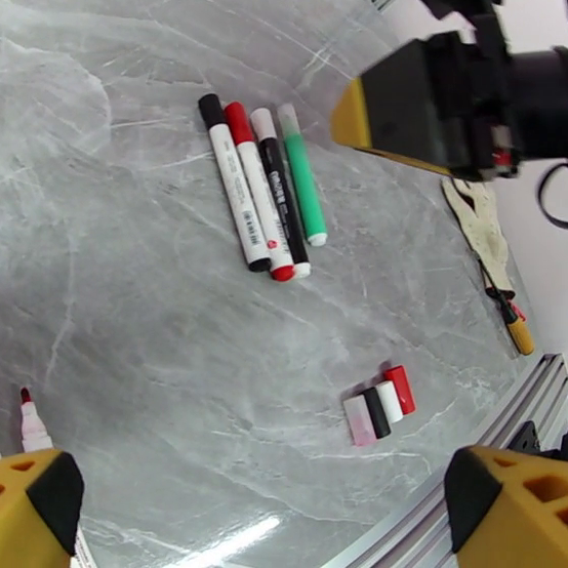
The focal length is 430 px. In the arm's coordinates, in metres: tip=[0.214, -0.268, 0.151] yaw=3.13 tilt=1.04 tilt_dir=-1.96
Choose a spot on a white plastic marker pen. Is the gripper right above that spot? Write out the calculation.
White plastic marker pen: at (246, 220)
Going straight down, the gripper lands at: (121, 461)
Gap right in the image ~ 0.065 m
Gap up in the image ~ 0.159 m
Image right, in the arm's axes = (cos(yaw), sin(yaw)) = (cos(3.13), sin(3.13)) = (-1.000, 0.012)
Image up, in the arm's axes = (-sin(yaw), cos(yaw)) = (-0.012, -1.000)
Move = gap right * image right + gap up * image up = 0.065 * (-1.000, 0.012) + 0.159 * (-0.012, -1.000) = (-0.067, -0.158) m
Goal = tip + move = (0.214, -0.268) + (-0.067, -0.158) = (0.147, -0.426) m
Length of the move = sqrt((-0.067)**2 + (-0.158)**2) = 0.172 m
Lined up (within 0.02 m)? 0.172 >= 0.02, so no
